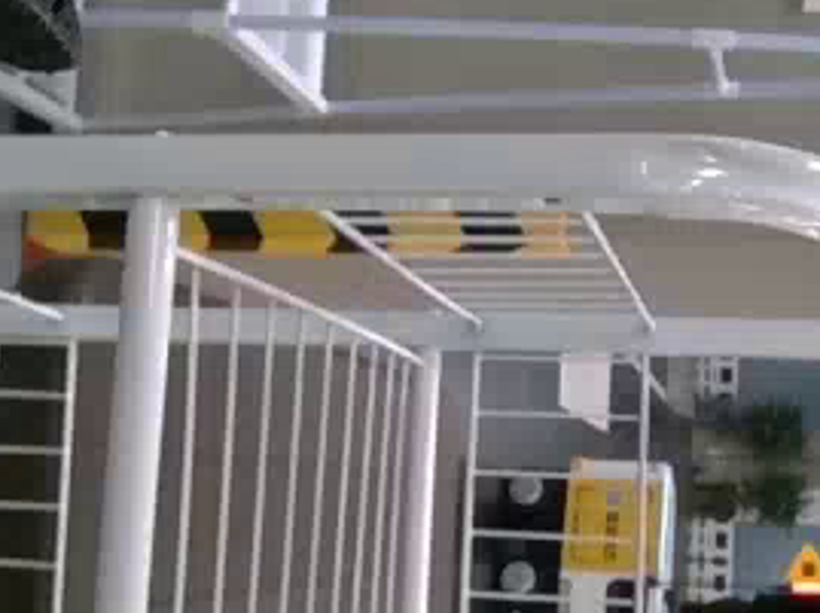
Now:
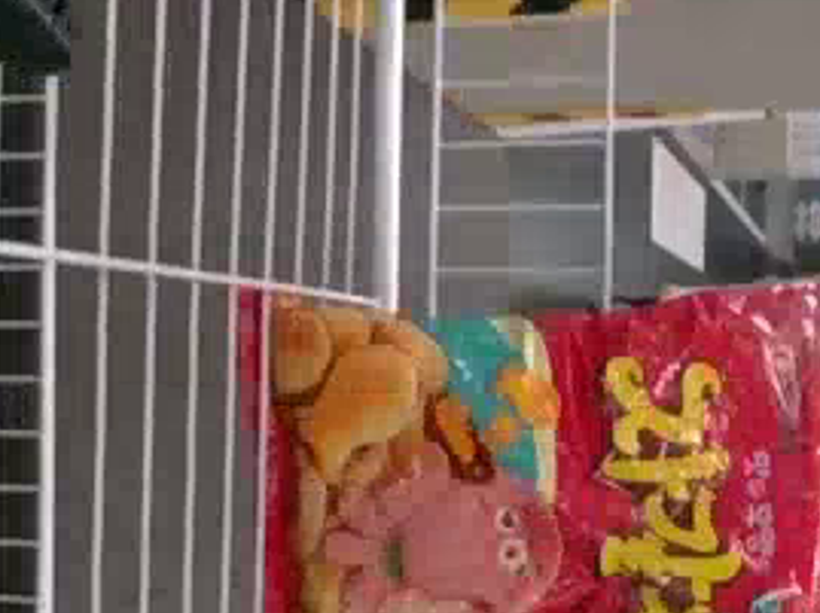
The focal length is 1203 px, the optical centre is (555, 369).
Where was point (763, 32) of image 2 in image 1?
[697, 272]
